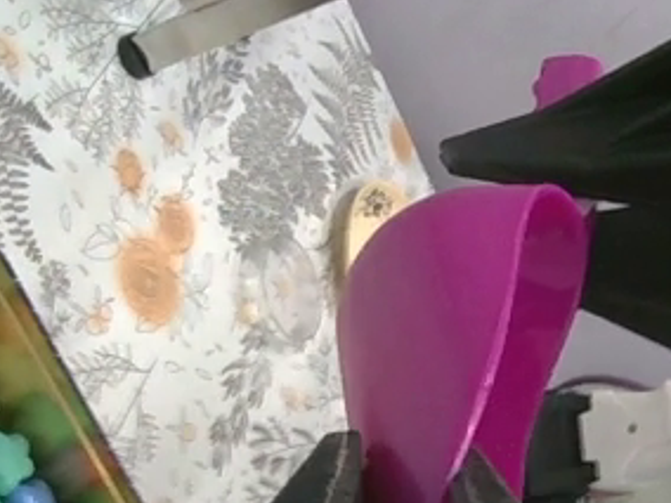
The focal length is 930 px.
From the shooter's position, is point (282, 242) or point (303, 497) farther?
point (282, 242)

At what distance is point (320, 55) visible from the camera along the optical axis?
0.691m

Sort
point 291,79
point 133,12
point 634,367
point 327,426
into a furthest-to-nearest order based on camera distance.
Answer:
point 634,367, point 291,79, point 327,426, point 133,12

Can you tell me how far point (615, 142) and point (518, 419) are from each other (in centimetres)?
7.4

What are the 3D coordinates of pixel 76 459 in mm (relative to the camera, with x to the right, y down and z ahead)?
(-97, 79, 352)

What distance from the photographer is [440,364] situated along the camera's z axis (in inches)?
5.17

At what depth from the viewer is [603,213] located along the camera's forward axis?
0.799ft

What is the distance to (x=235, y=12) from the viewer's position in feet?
1.519

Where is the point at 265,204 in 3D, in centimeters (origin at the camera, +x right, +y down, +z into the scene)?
(-4.2, -2.8, 58.0)

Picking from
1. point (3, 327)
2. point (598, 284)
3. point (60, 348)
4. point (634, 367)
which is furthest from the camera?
point (634, 367)

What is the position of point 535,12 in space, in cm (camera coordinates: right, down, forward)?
(16.4, -19.3, 76.4)

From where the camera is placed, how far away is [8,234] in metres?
0.398

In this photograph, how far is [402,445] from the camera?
5.18 inches

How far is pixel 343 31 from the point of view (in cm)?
73.3

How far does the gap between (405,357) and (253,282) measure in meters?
0.413

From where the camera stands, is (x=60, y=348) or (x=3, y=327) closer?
(x=3, y=327)

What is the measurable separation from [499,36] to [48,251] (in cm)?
48.8

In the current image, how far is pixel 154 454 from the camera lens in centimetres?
44.1

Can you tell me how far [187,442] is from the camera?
464 mm

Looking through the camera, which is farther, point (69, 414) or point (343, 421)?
point (343, 421)

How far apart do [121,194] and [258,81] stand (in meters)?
0.170

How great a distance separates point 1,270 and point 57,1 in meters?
0.184

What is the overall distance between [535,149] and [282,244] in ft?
1.218
